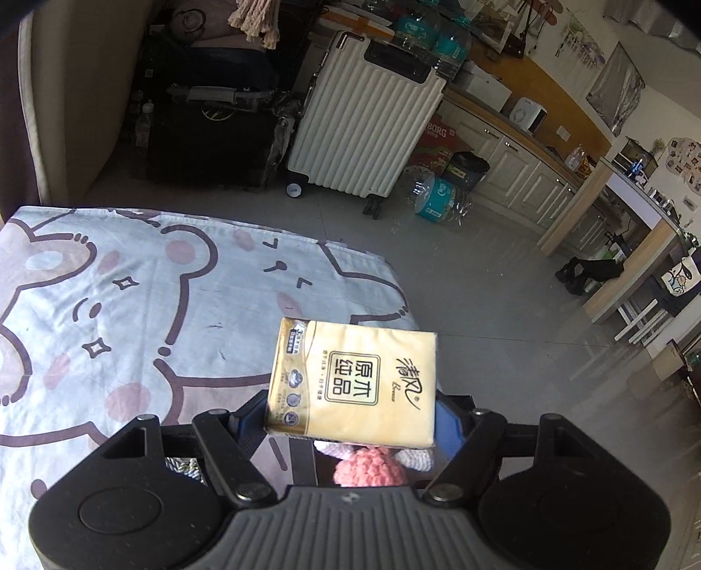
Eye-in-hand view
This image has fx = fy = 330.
(1) If the ratio of the length of the white ribbed suitcase at (363,121) to the length of the yellow tissue pack were reported as greater than 1, would that be an error?
Solution: No
(2) Would placing the white ribbed suitcase at (363,121) require less free space than placing the yellow tissue pack?
Solution: No
